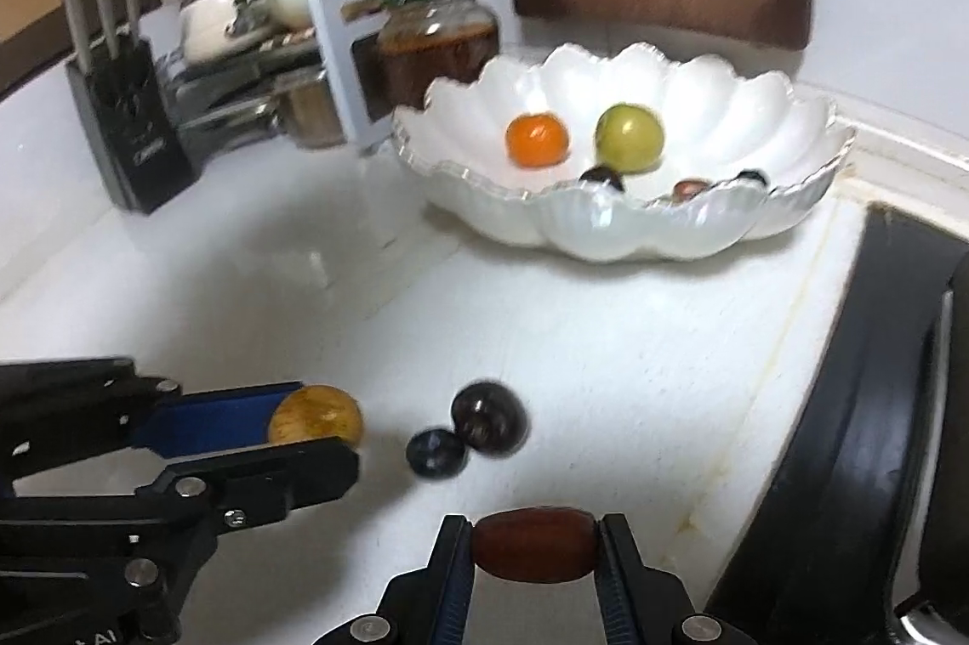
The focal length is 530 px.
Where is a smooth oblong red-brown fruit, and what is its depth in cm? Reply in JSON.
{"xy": [534, 543], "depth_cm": 11.4}
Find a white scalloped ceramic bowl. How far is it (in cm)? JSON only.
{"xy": [696, 228], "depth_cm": 21.1}
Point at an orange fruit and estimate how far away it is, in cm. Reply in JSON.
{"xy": [537, 138], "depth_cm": 32.9}
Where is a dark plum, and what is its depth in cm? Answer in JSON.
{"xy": [488, 416], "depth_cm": 18.6}
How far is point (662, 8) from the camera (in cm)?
32.2
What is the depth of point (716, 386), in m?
0.212
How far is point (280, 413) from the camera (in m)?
0.134
